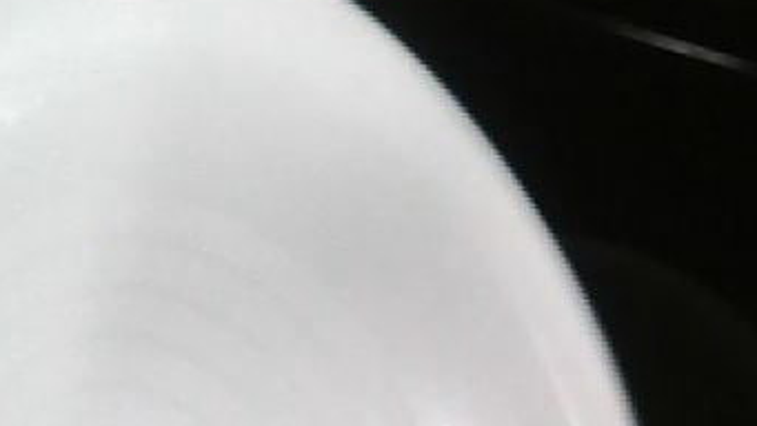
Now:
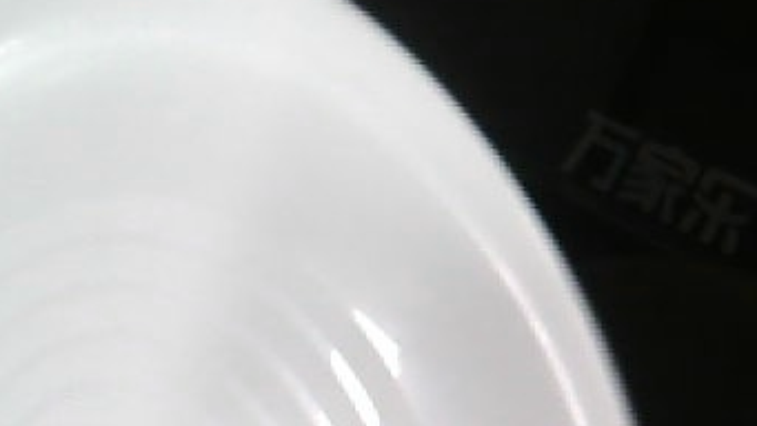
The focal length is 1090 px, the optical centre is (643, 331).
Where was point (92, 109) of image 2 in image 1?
out of view
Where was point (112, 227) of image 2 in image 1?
out of view
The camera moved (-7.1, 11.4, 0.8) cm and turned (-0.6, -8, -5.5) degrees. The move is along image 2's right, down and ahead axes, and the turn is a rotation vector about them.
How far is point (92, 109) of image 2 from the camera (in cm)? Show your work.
In image 1: out of view, so can't triangulate
Depth by eye ~ 13.9 cm
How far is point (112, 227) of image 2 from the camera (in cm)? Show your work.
In image 1: out of view, so can't triangulate
Depth by eye ~ 14.1 cm
